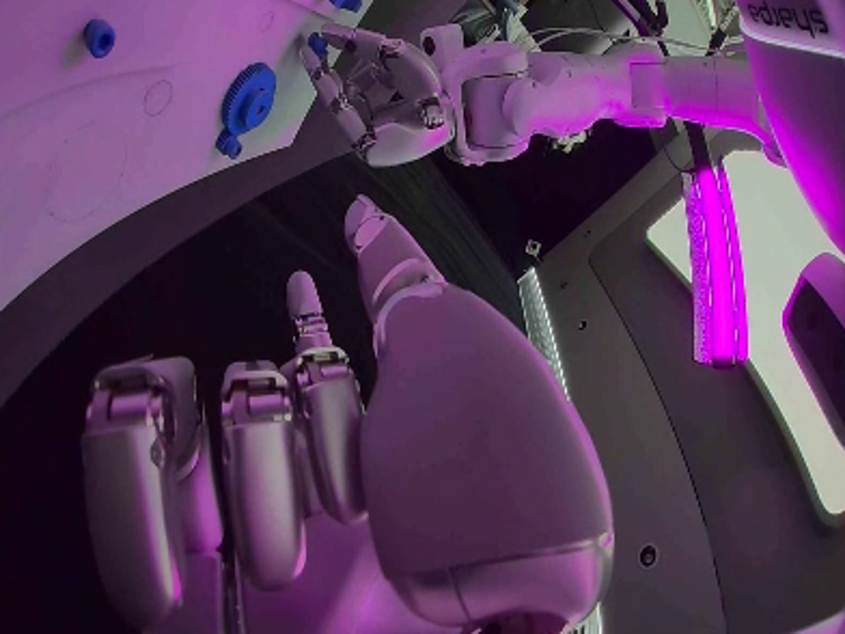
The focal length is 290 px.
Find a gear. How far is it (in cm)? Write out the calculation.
Position in the image: (246, 98)
Edge pixels: (221, 154), (266, 65)
Span in the image = √((266 − 221)² + (154 − 65)²) = 100 px
Actual span ≈ 8.1 cm
Depth = focal length × actual span ÷ span in the image = 290 × 8.1 ÷ 100 = 23.5 cm
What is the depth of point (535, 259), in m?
2.589
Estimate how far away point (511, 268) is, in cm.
265.9
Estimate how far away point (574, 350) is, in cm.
180.0
